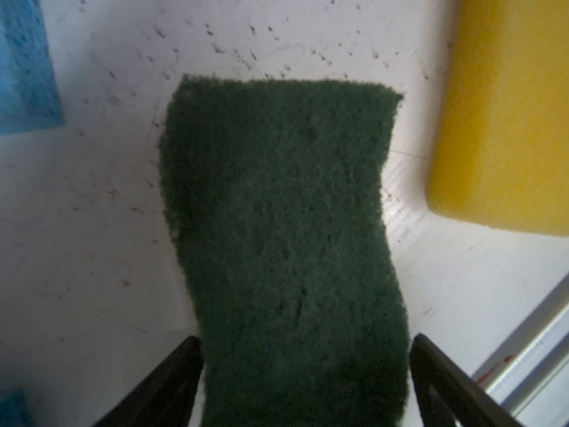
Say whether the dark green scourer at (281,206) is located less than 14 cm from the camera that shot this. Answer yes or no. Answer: Yes.
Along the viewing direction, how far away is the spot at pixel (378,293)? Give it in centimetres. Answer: 7.1 cm.
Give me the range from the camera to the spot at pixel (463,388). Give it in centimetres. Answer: 6.4 cm.
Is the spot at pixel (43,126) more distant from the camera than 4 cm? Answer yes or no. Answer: Yes.
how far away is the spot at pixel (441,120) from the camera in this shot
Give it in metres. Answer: 0.087 m.
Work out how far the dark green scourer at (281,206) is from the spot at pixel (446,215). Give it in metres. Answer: 0.061 m.
